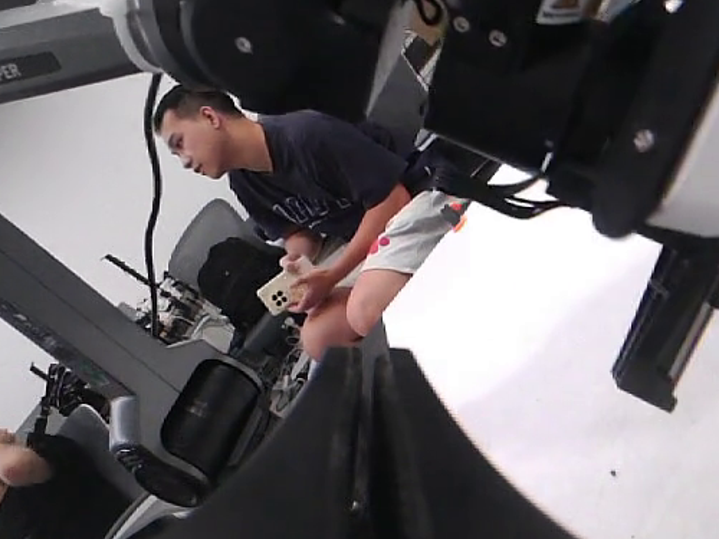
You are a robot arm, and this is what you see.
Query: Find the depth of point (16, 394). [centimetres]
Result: The camera is separated from point (16, 394) by 369.9 centimetres.
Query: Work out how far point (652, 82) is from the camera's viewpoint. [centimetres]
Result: Point (652, 82) is at a depth of 17.7 centimetres.
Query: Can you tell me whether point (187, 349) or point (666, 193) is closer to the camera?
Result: In this photo, of point (187, 349) and point (666, 193), the one closer to the camera is point (666, 193).
